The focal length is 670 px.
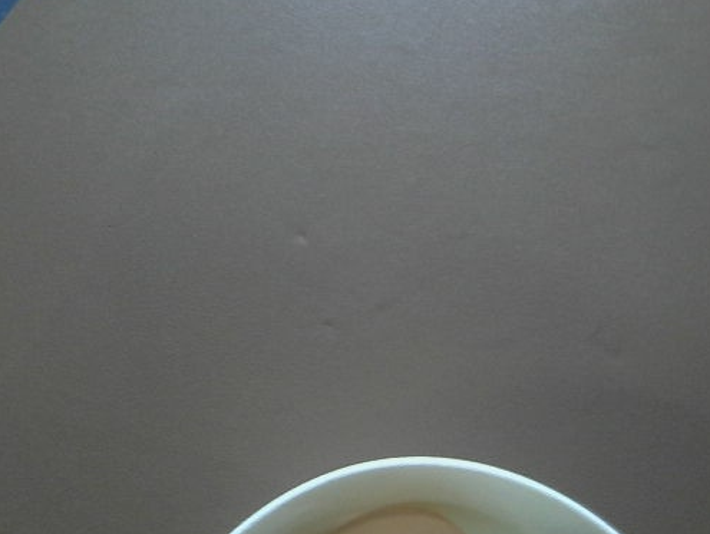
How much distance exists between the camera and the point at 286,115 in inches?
8.93

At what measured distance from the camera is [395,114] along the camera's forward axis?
0.23 metres

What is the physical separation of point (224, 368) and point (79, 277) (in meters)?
0.05

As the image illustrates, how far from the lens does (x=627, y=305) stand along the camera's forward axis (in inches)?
8.36

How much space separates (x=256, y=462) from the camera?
7.48 inches

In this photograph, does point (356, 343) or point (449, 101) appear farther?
point (449, 101)

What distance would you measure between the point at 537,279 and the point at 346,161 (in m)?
0.07

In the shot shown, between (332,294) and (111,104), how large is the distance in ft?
0.33

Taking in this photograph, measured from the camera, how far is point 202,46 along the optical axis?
0.23 m

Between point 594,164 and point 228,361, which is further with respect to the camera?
point 594,164

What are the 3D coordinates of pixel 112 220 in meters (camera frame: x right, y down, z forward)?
(-0.077, -0.015, 0.211)

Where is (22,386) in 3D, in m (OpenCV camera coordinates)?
(-0.097, 0.035, 0.193)

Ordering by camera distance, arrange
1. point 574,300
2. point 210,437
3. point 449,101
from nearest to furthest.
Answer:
point 210,437, point 574,300, point 449,101

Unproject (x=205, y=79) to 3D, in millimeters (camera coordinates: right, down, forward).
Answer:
(-52, -65, 229)

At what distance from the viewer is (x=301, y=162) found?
22.1 centimetres

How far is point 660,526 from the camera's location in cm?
19.2

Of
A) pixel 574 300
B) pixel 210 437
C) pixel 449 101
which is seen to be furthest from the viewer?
pixel 449 101

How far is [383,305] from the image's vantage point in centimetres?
20.7

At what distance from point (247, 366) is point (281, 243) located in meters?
0.04

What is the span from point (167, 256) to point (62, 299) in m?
0.03

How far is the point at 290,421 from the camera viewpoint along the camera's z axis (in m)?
0.19

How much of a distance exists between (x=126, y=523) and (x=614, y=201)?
0.18 meters

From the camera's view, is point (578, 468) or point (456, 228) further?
point (456, 228)
